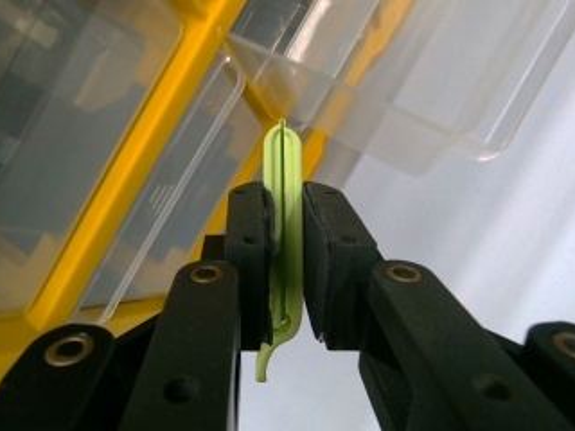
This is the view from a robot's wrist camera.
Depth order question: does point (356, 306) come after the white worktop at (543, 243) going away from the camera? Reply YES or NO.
NO.

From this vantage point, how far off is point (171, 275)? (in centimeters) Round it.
22 cm.

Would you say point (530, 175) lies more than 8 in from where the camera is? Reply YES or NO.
YES.

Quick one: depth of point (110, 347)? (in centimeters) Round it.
6 cm.

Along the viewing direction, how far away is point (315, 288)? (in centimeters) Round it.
9 cm.

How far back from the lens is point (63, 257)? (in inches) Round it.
5 in.

